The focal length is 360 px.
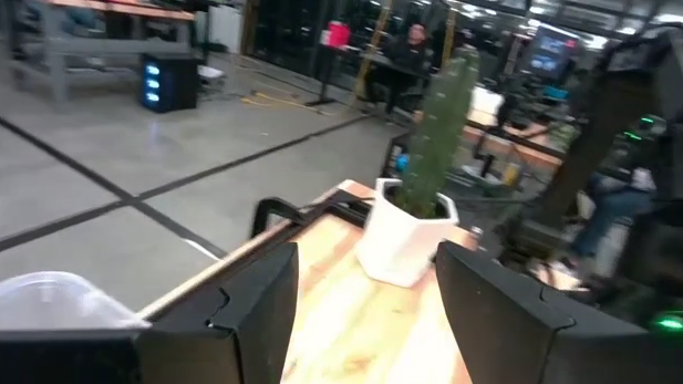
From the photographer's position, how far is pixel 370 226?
59.9 centimetres

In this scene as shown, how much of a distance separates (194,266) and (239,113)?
102.70 inches

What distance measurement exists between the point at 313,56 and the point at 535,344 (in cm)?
564.8

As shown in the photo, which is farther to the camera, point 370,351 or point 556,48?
point 556,48

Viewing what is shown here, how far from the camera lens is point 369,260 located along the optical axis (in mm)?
611

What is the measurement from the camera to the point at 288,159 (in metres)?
3.226

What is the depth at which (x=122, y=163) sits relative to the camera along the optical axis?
2489 mm

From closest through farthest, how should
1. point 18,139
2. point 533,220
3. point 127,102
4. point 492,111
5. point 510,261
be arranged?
point 533,220
point 510,261
point 492,111
point 18,139
point 127,102

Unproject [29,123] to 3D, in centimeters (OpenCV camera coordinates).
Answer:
(-236.6, -52.0, 269.1)

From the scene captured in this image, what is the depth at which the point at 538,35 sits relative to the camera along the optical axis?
259.5cm

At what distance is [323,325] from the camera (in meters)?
0.488

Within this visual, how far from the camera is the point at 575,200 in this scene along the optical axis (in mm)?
534

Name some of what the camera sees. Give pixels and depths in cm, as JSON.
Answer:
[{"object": "metal shelf rack", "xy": [107, 50], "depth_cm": 304.2}]

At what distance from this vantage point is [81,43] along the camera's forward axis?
2.869m

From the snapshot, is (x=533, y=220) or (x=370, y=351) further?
(x=533, y=220)

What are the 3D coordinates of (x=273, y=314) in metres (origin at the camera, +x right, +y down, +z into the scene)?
(-0.014, 0.026, 0.076)

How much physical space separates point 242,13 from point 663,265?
5865mm

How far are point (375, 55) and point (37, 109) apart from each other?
3494 mm
